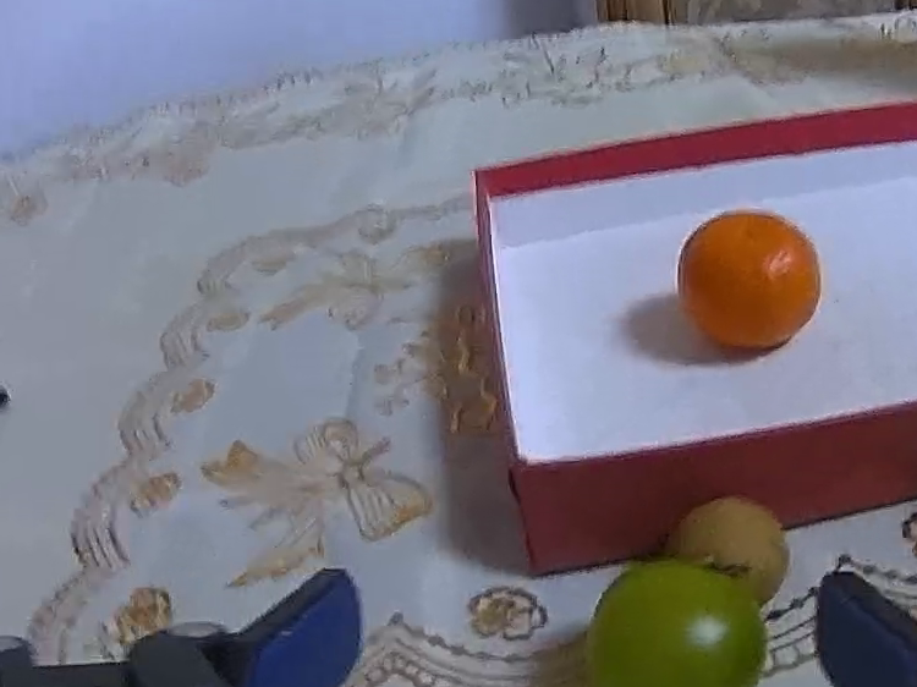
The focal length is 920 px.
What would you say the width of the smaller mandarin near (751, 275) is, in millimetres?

43

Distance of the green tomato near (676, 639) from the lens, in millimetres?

158

